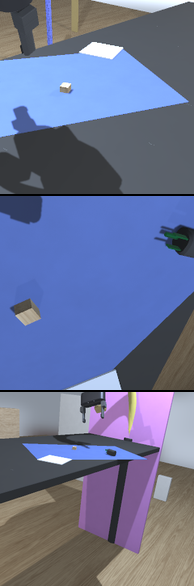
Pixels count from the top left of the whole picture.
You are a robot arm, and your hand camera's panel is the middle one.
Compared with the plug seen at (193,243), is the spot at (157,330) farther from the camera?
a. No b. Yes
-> b. Yes
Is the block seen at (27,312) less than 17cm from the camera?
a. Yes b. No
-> b. No
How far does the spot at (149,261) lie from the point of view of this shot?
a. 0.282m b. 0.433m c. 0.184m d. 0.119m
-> a. 0.282m
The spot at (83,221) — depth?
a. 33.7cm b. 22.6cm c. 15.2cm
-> b. 22.6cm
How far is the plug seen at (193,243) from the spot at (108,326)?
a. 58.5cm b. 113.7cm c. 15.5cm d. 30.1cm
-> c. 15.5cm
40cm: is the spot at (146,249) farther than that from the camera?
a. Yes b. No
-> b. No
